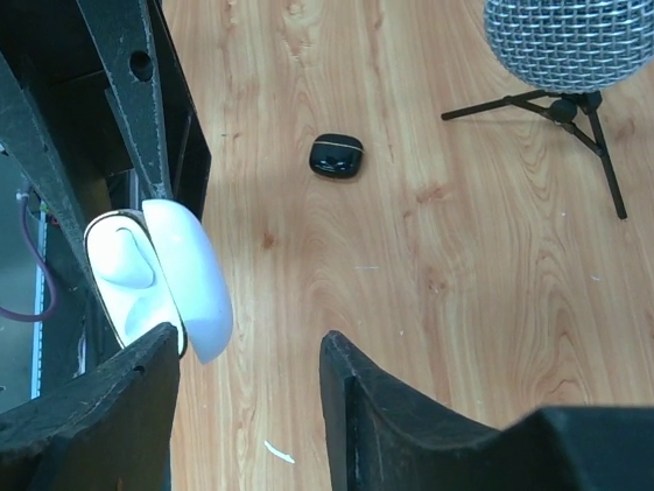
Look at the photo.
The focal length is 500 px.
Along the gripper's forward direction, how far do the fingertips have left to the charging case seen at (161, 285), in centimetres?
1.7 centimetres.
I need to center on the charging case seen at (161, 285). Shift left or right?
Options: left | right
left
